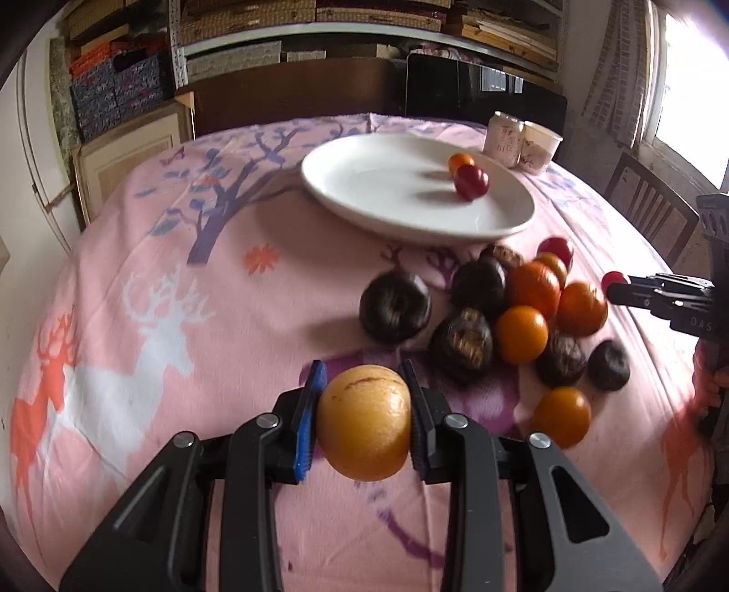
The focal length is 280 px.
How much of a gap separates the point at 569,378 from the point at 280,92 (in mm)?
1211

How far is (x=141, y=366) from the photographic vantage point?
0.14 meters

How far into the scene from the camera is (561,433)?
0.11 m

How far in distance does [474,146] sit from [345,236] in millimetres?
393

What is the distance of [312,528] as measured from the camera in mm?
101

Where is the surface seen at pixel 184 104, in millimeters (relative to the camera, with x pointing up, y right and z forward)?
(754, -678, 716)

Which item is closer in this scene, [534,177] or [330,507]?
[330,507]

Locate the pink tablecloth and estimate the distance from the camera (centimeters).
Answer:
[159, 283], 19.3 centimeters

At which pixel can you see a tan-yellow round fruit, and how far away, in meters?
[363,422], 0.079 meters

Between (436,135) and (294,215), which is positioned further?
(436,135)

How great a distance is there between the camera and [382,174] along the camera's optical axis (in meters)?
0.31

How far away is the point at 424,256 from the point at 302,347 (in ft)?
0.41

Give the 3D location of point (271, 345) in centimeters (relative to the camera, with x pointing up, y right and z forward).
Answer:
(-2.9, -5.6, 16.8)

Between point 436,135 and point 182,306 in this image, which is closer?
point 182,306

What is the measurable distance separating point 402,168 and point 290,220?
0.560 feet

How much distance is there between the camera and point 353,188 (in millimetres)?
286

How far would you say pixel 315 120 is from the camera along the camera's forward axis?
495mm

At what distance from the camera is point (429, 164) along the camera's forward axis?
34.7 cm

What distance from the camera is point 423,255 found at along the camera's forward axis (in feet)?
0.75

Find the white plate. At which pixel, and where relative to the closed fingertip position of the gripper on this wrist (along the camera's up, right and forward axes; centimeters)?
(364,214), offset (9.7, 0.3, 6.8)
